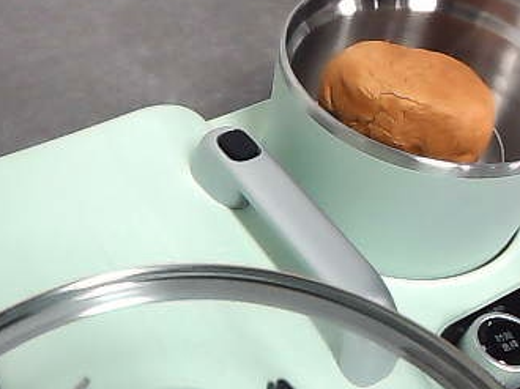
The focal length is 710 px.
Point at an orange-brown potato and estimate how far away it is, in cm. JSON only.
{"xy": [407, 100], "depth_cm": 35.7}
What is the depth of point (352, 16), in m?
0.410
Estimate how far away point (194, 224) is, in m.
0.361
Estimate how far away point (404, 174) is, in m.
0.327
